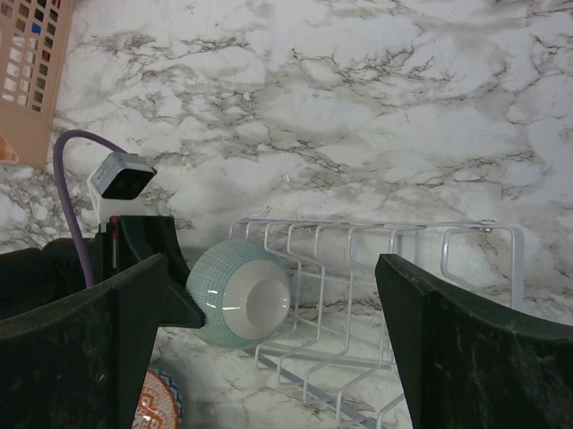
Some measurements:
[request] Lateral offset, tool tip to the teal bowl located at (237, 281)?
[reply] Left by 36mm.
[request] Lateral offset, tool tip to the rack located at (329, 256)?
[reply] Right by 58mm.
[request] What's the approach distance from the fingertips to the teal bowl located at (237, 281)?
[reply] 71mm.
